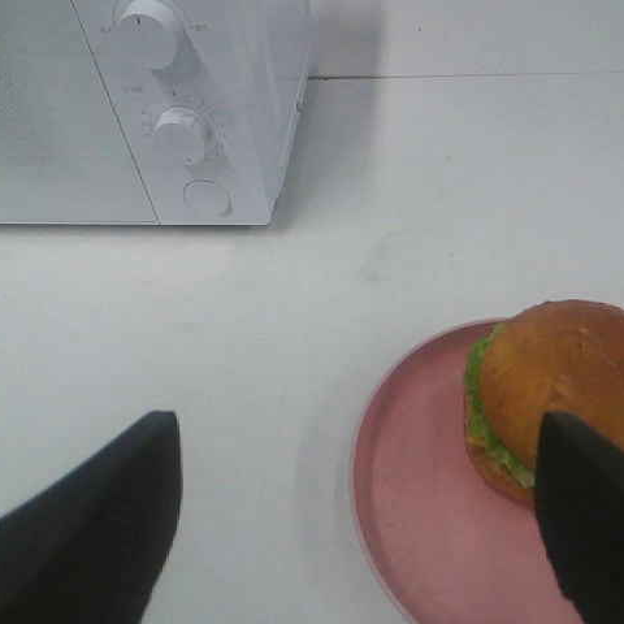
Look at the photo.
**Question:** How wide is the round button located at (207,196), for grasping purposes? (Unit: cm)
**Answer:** Around 3.6 centimeters, I'd say.

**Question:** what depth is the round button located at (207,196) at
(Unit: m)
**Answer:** Around 0.505 meters.

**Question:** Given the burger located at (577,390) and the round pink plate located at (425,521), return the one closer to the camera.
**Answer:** Going with the burger.

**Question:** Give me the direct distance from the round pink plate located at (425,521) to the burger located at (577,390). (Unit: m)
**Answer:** I get 0.118 meters.

